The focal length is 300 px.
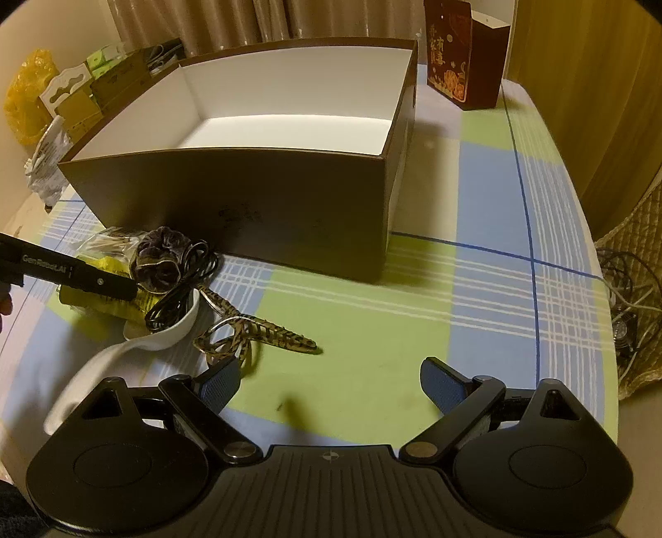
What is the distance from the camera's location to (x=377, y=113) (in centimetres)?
34.6

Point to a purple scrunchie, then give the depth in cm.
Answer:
[159, 261], 22.6 cm

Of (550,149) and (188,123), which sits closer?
(550,149)

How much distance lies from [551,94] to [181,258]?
0.703m

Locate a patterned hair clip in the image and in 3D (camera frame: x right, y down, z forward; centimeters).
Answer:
[253,335], at (-5.7, 3.6, 22.1)

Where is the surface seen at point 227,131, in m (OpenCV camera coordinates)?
(-0.146, -0.221, 0.385)

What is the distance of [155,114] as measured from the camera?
330 millimetres

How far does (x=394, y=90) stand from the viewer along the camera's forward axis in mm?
309

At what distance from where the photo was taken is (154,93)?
312 millimetres

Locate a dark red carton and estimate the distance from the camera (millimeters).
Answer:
(464,54), 295 millimeters

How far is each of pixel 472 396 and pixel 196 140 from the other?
45.7 centimetres

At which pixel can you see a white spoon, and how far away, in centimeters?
[163,338], 20.1 centimeters

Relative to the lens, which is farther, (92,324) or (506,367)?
(92,324)

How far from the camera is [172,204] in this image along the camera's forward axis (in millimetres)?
220

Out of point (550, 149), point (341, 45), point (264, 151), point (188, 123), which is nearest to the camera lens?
point (264, 151)

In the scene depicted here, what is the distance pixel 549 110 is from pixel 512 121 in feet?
0.804

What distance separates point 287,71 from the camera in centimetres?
32.1

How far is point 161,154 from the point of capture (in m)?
0.169

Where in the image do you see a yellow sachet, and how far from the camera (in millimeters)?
[103, 304], 197 millimeters

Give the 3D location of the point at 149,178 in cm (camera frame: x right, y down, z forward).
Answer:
(-13.8, -8.3, 19.6)

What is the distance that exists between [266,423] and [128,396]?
0.448ft

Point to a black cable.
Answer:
(186, 286)

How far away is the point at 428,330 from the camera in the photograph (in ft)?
0.706
